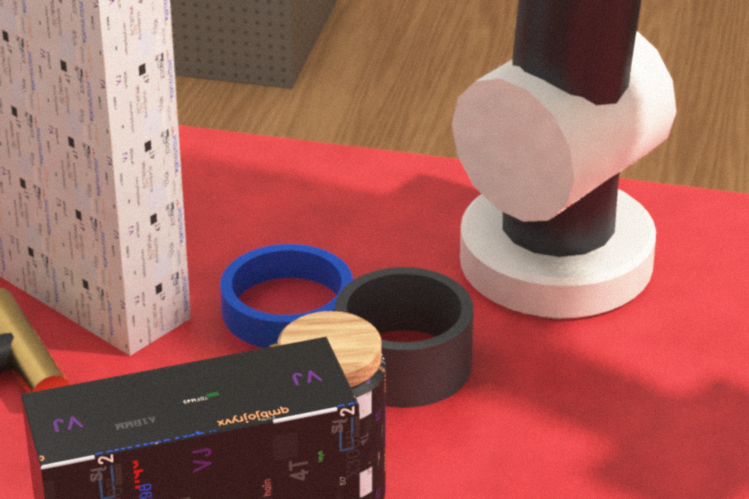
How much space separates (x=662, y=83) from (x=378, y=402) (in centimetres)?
33.7

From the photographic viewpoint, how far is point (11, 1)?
1345 millimetres

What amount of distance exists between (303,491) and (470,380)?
0.336m

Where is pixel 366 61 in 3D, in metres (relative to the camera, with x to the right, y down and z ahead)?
(-0.014, -0.319, 3.591)

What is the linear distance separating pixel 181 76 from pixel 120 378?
2494 mm

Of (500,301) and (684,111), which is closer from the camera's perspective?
(500,301)

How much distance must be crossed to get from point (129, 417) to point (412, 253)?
499 mm

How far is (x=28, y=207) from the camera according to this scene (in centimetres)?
144.1

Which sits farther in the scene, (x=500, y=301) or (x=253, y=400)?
(x=500, y=301)

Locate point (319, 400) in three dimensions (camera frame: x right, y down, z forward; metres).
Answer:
(-0.028, 0.077, 1.075)

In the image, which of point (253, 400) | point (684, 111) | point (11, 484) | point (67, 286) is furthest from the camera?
point (684, 111)

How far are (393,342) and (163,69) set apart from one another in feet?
0.751

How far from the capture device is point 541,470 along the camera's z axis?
133.8 centimetres

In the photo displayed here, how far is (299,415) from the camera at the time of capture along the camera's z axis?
41.97 inches

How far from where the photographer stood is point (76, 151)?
4.493ft

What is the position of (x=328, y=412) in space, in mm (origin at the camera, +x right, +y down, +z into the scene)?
(-23, 83, 1070)

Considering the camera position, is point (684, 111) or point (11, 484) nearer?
point (11, 484)

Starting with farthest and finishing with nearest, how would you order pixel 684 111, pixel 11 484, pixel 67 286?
pixel 684 111 → pixel 67 286 → pixel 11 484

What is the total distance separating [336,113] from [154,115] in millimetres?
2102

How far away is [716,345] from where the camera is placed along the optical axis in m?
1.444

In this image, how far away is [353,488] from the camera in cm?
110.4

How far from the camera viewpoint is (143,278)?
1414mm

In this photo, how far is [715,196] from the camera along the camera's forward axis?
5.228ft
